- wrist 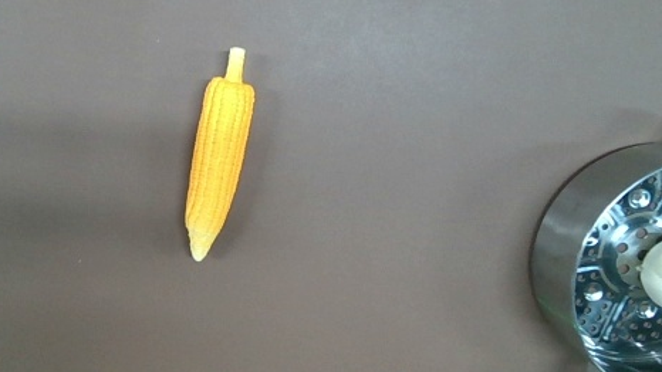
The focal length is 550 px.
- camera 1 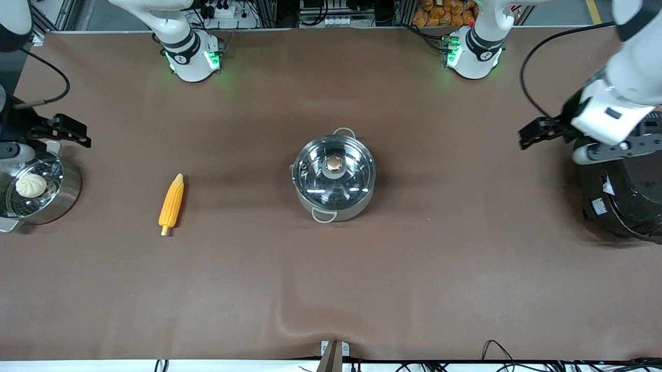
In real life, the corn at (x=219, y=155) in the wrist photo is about 21.1 cm long.
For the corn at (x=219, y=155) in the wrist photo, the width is 4.8 cm.
